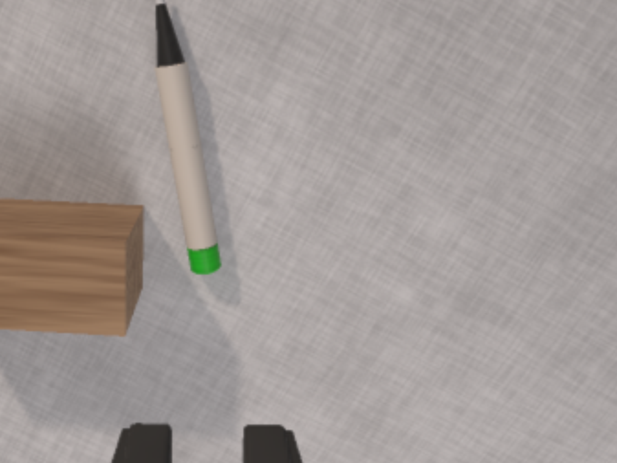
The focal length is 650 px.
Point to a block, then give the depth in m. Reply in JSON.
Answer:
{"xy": [17, 264], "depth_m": 0.205}

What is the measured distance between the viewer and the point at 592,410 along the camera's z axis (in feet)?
0.956

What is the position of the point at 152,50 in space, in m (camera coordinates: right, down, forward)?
(-0.056, -0.066, 0.226)

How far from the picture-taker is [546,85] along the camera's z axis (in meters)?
0.245

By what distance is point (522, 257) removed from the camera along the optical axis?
0.873ft

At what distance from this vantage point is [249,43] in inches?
9.00

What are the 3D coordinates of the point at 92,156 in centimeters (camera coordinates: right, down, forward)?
(-8.2, -2.8, 23.6)

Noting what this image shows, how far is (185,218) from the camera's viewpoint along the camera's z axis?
0.237 m

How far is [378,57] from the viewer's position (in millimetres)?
235

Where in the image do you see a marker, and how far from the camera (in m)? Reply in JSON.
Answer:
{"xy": [185, 145], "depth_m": 0.227}

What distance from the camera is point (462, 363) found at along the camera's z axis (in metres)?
0.279

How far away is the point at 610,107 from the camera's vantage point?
0.250 metres
